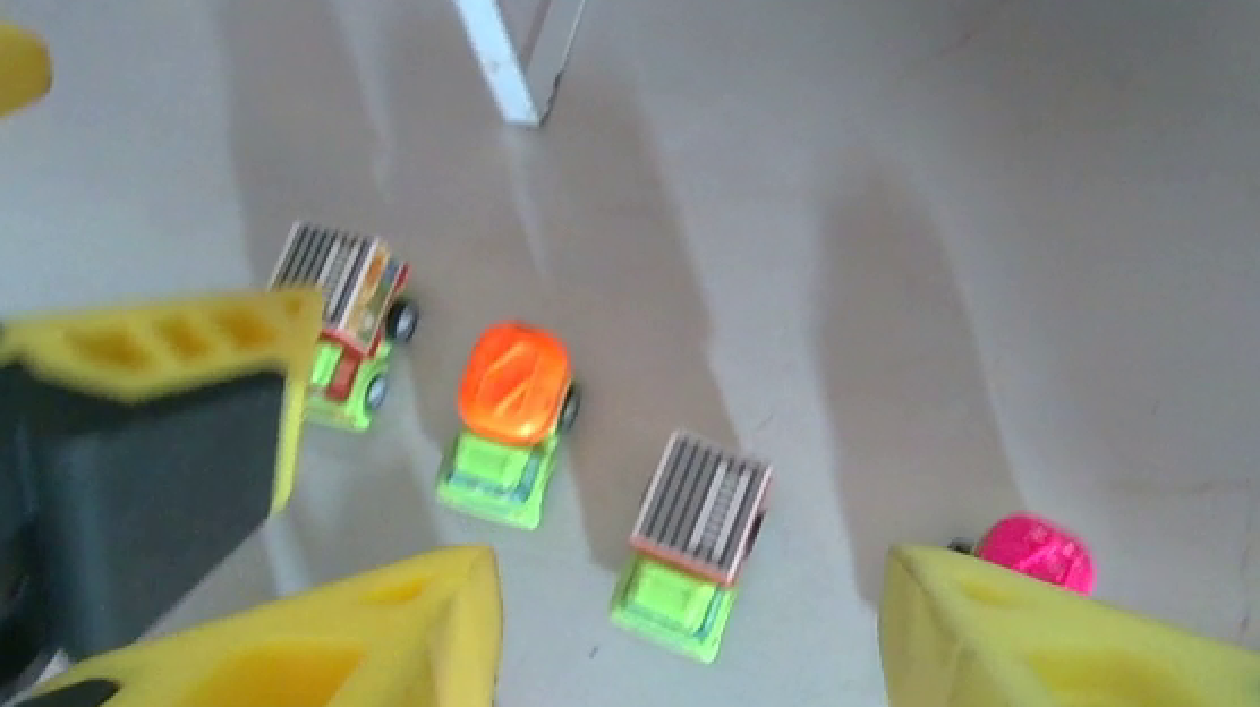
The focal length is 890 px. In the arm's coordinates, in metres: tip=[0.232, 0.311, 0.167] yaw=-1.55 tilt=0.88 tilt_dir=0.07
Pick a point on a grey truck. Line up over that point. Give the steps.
Grey truck: at (696, 513)
Where the gripper would land: (722, 630)
Error right in the image ≈ -0.005 m
Error up in the image ≈ 0.025 m
Image right, in the arm's axes = (cos(yaw), sin(yaw)) = (cos(-1.55), sin(-1.55)) = (0.021, -1.000)
Image up, in the arm's axes = (-sin(yaw), cos(yaw)) = (1.000, 0.021)
Move = error right × image right + error up × image up = -0.005 × (0.021, -1.000) + 0.025 × (1.000, 0.021) = (0.025, 0.006) m
New position = tip + move = (0.232, 0.311) + (0.025, 0.006) = (0.257, 0.317) m
Length of the move = √(0.025² + 0.006²) = 0.026 m
Lined up to begin with (within 0.02 m)? 0.026 ≥ 0.02, so no
